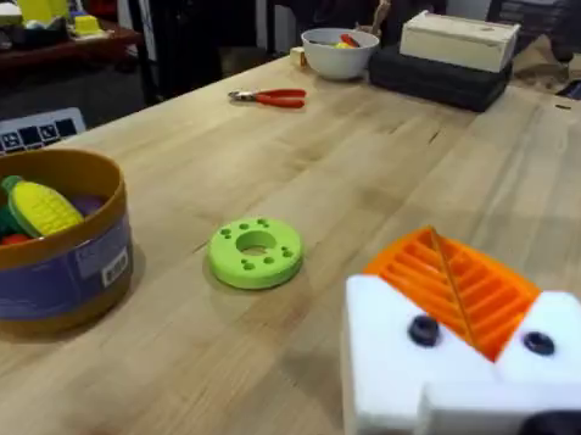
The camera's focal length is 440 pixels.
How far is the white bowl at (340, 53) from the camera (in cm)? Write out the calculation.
Actual span ≈ 12.6 cm
Opposite edges: (305, 54), (372, 54)
Apparent span = 372 − 305 = 67 px
Distance = focal length × actual span / apparent span = 440 × 12.6 / 67 = 82.7 cm
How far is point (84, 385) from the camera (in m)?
0.313
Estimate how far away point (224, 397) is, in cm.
31.1
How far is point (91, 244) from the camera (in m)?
0.317
